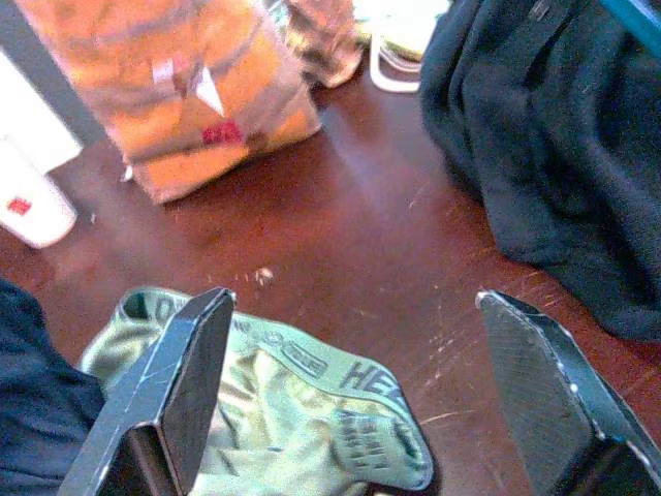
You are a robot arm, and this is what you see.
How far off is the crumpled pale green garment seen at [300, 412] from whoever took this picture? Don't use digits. ten inches
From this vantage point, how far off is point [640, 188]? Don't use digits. eight inches
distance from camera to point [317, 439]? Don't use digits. eight inches
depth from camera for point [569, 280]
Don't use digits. ten inches
